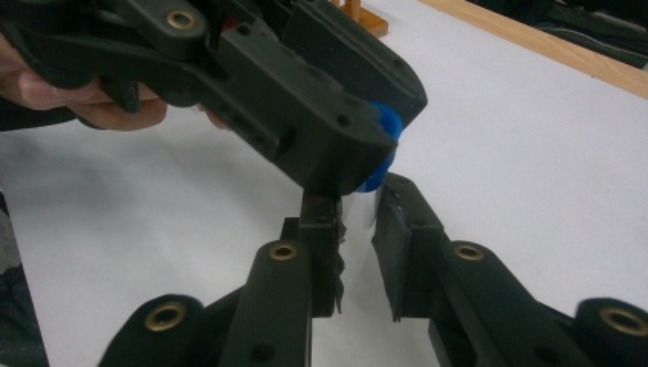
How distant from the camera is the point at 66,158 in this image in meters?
0.273

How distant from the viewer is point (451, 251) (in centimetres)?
7.2

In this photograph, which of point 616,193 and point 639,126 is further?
point 639,126

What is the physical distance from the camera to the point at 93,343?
0.608 feet

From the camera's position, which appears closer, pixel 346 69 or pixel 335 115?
pixel 335 115

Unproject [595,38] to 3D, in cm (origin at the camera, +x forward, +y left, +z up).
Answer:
(155.3, -128.5, 68.4)

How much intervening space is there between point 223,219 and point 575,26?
6.771 ft

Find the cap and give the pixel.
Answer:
(375, 181)

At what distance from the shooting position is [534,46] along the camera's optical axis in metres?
0.417

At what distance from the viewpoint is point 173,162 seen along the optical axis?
0.269 m

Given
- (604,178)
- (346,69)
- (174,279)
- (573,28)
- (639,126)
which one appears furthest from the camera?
(573,28)

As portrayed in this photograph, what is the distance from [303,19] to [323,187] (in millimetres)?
49

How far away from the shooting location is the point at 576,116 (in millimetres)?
304

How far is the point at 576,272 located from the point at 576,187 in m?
0.077

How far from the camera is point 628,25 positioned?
5.327ft

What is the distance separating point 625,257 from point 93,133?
1.374ft

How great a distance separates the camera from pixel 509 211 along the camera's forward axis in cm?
24.0

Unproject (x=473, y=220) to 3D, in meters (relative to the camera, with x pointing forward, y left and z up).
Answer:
(0.235, -0.107, -0.026)
